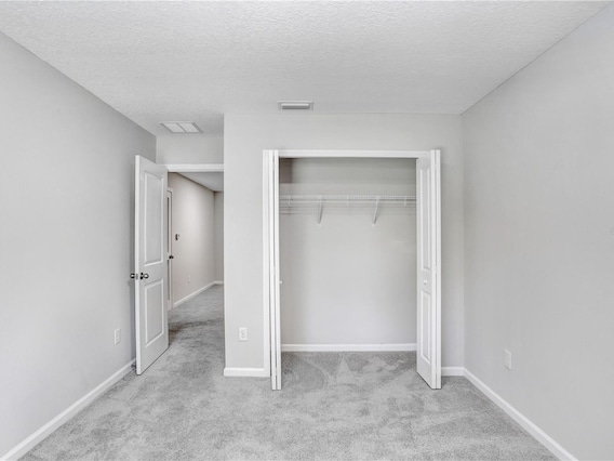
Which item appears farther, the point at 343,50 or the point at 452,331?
the point at 452,331

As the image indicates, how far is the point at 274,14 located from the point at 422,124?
1895mm

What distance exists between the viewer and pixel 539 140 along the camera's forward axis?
2132mm

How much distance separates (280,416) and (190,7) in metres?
2.50

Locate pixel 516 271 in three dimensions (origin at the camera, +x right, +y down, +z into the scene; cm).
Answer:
(143, 28, 237)

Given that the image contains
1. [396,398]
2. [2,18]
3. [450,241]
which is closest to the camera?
[2,18]

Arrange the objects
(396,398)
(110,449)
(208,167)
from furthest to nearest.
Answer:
1. (208,167)
2. (396,398)
3. (110,449)

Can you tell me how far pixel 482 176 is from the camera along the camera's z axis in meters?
2.79

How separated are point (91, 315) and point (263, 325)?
1365 millimetres

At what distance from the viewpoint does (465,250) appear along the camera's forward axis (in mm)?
3077

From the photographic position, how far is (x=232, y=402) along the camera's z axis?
260 cm

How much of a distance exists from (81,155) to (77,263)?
81 centimetres

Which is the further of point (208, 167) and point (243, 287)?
point (208, 167)

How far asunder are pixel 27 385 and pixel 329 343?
249cm

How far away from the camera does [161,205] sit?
3.61 metres

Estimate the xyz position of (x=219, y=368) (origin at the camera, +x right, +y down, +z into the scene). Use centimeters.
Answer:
(-82, 129, 322)

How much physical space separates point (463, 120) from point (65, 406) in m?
3.84

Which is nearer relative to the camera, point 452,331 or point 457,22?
point 457,22

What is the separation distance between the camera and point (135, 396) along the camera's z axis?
8.83ft

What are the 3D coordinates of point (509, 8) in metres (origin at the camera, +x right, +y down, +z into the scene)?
(0.97, -1.07, 1.66)

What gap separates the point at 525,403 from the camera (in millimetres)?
2251

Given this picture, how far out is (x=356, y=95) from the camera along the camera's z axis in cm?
271

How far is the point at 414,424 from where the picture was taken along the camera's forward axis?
2.29 metres
